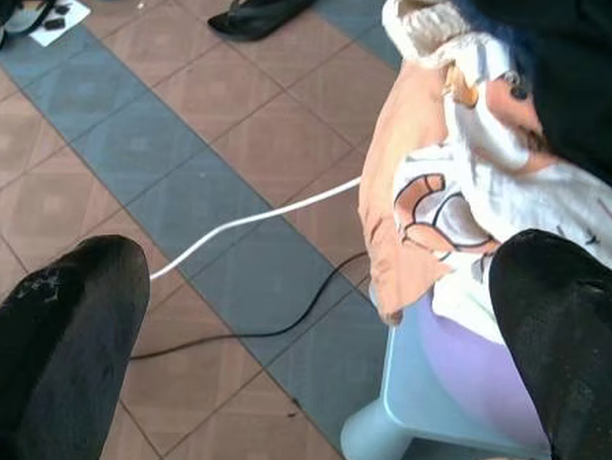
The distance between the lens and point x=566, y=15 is 21.7 cm.
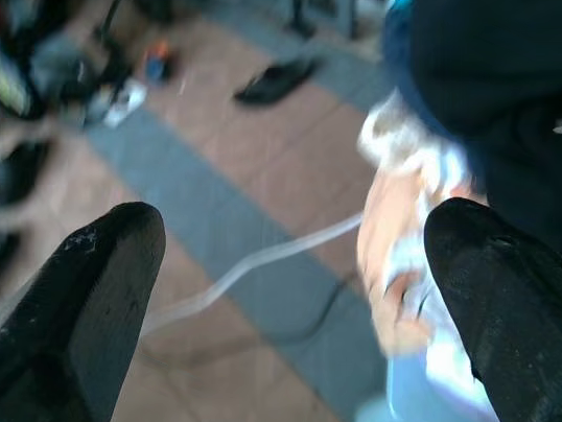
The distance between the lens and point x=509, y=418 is 7.4 cm.
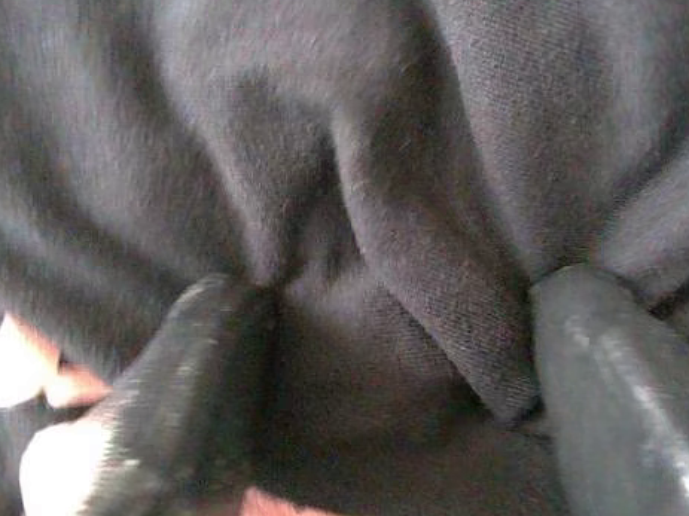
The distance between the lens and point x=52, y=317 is 9.3 cm.
